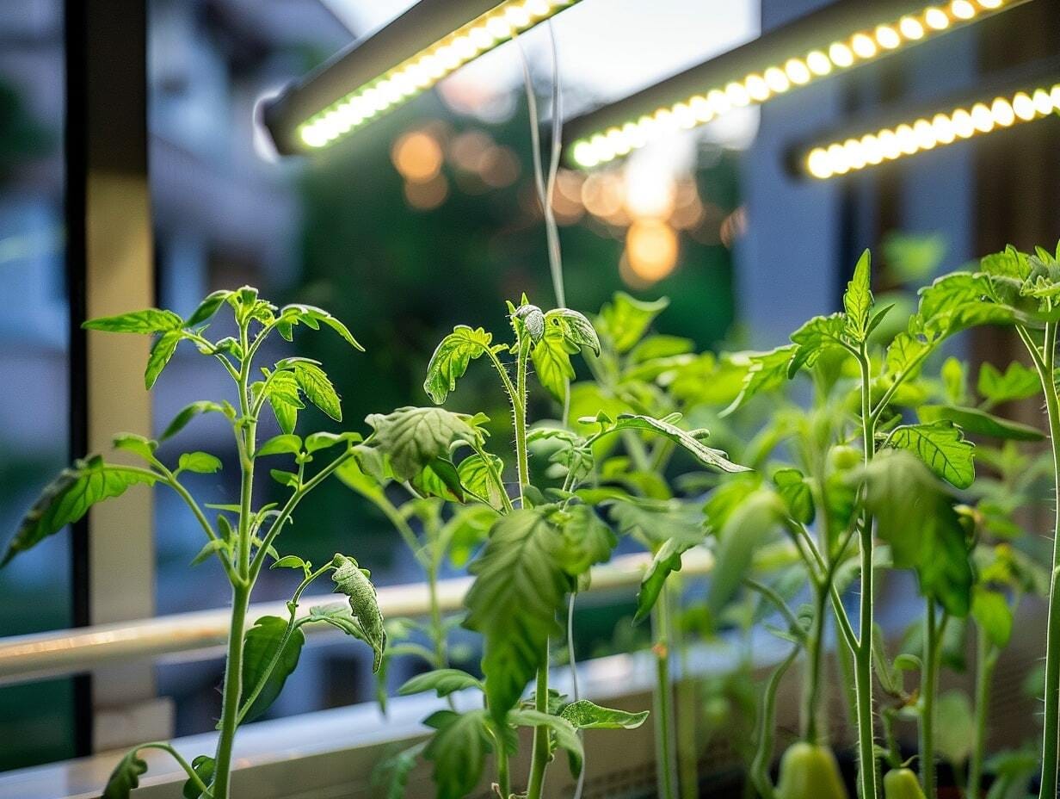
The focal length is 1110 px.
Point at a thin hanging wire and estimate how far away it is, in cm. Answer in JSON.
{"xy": [552, 158], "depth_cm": 51.2}
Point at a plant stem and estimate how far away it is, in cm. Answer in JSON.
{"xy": [928, 701], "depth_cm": 42.5}
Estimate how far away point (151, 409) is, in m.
0.521
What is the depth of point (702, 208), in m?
0.756
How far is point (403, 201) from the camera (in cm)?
61.7
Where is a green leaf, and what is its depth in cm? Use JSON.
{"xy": [515, 603], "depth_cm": 31.3}
